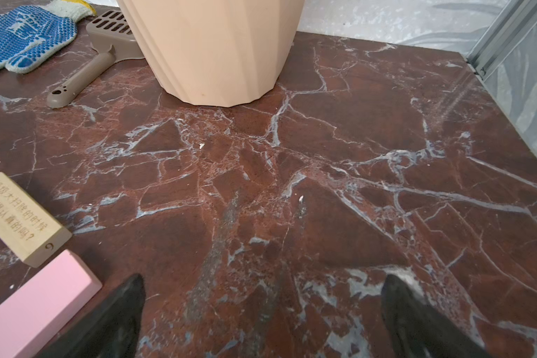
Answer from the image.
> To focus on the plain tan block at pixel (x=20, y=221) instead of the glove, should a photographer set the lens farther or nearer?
Nearer.
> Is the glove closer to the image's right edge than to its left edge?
No.
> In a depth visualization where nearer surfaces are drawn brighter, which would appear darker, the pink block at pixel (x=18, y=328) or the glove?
The glove.
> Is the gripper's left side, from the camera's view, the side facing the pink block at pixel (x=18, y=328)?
Yes.
